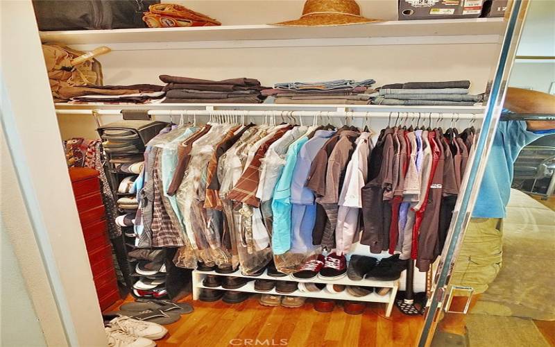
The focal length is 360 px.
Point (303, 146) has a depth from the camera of one hundred sixty-four centimetres.
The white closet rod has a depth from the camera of one hundred eighty-eight centimetres.
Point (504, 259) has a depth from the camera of ninety-two centimetres.
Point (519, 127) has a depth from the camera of eighty-three centimetres.
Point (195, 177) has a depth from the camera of one hundred seventy-one centimetres.
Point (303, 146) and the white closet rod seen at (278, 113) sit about thirty-three centimetres from each other.
